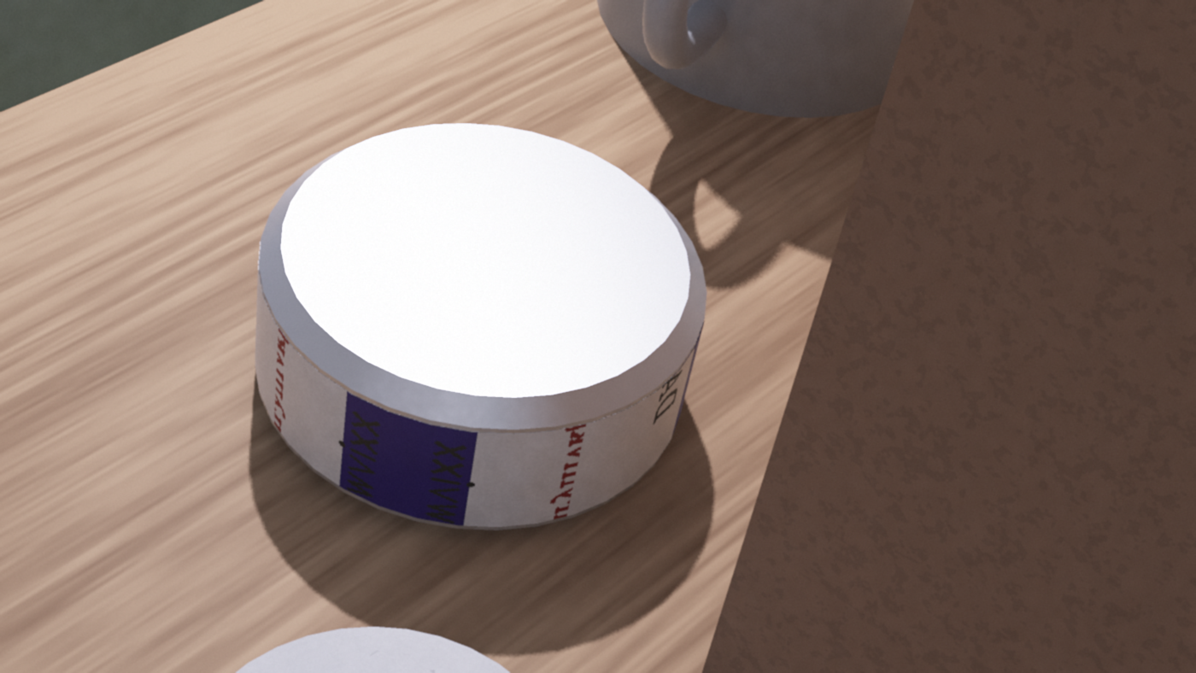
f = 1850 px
The estimated width of the can is 8 cm.
Along the camera's viewing axis, the can is 33 cm out.
